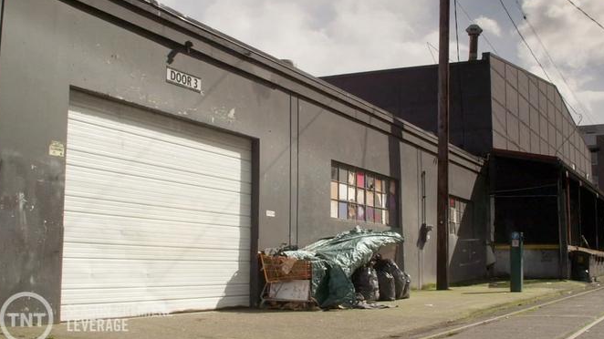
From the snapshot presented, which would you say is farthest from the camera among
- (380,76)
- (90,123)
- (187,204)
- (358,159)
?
(380,76)

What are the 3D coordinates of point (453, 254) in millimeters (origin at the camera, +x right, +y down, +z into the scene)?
(5848, 3303, 26233)

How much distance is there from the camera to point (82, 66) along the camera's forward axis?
11.0 m

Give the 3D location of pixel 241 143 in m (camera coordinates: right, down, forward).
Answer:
(-1.33, -0.57, 15.06)

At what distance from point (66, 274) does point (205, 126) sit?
4.36 metres

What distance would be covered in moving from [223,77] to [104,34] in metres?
3.24

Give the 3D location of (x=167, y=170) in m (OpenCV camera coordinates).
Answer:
(-2.52, 0.02, 13.01)

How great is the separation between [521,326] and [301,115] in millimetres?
7712

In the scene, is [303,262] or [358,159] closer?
[303,262]

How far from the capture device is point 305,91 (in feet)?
56.3

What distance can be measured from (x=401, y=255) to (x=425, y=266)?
97.6 inches

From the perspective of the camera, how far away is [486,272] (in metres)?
29.7

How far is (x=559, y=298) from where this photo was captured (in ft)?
64.6

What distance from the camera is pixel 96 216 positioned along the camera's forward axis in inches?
448

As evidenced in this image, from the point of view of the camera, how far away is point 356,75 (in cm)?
3675

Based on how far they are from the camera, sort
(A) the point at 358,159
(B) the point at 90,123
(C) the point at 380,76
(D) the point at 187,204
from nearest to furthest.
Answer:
(B) the point at 90,123 < (D) the point at 187,204 < (A) the point at 358,159 < (C) the point at 380,76

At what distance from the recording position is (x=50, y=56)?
412 inches

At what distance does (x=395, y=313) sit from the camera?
1387cm

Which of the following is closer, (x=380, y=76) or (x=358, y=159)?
(x=358, y=159)

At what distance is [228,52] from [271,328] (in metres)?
6.15

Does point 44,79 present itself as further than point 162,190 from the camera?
No

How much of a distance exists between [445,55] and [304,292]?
33.7 ft

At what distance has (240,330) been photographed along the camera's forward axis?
34.8 feet
